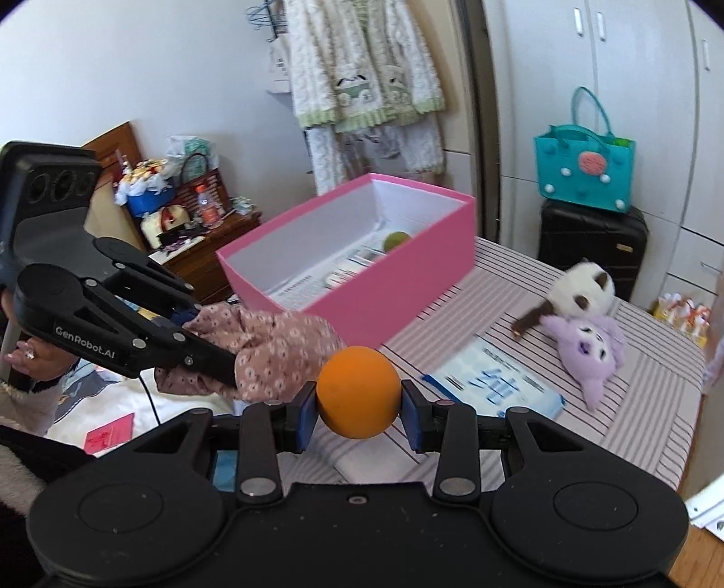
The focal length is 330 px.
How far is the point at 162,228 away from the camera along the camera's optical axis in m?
1.110

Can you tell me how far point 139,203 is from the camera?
1.027m

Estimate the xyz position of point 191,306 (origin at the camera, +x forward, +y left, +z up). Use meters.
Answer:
(0.197, 0.105, 0.005)

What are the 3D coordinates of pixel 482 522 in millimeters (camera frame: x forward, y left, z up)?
(45, -21, -34)

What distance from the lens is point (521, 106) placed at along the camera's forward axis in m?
0.861

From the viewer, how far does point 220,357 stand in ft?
0.552

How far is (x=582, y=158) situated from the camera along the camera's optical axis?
685 millimetres

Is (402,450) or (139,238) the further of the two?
(139,238)

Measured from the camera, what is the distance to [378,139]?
1.425 m

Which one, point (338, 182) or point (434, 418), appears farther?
point (338, 182)

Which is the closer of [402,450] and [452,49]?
[402,450]

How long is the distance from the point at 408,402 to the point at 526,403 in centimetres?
21.5

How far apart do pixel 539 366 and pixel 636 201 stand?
94.5 centimetres

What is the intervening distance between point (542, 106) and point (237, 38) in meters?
1.301

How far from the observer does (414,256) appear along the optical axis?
35.9cm

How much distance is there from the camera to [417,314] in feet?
1.360

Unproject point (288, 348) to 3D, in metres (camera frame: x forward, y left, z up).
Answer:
(0.177, 0.036, -0.018)

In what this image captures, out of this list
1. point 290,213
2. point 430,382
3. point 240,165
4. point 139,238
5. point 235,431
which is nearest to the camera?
point 235,431

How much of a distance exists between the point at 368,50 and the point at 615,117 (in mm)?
831

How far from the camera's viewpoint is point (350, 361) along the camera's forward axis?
0.448ft

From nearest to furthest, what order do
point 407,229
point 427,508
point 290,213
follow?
point 427,508 < point 290,213 < point 407,229

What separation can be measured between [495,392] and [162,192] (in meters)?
1.280
